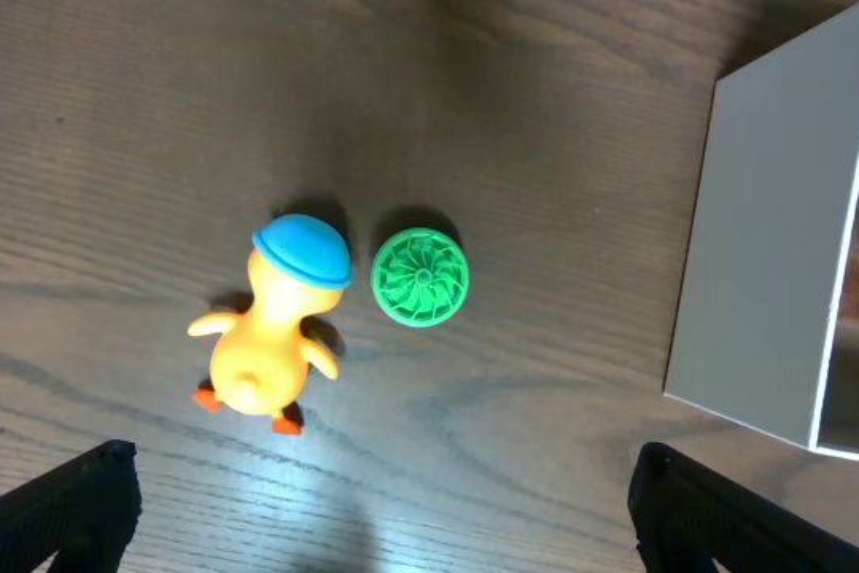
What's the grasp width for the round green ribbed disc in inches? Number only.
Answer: 2.0
